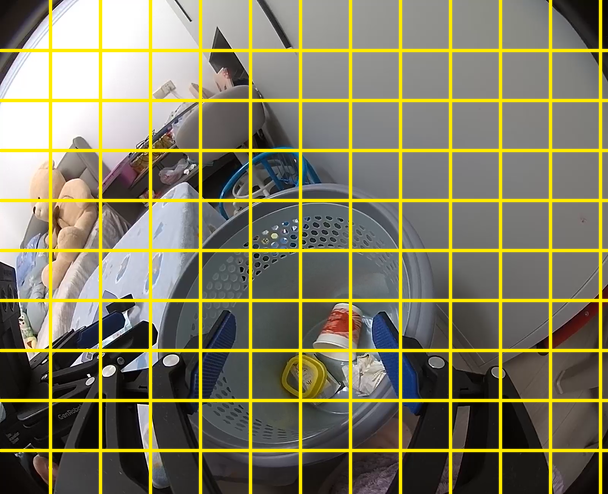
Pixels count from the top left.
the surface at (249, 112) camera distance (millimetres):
739
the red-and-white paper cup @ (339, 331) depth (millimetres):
340
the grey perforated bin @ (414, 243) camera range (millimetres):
148
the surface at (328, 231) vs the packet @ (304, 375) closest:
surface at (328, 231)
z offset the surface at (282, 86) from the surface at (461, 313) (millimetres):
116
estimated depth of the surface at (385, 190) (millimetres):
407
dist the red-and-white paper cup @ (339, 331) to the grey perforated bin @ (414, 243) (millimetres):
230
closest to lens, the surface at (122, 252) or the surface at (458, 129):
surface at (458, 129)
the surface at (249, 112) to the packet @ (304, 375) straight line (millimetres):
853
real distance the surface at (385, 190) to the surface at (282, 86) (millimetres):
394
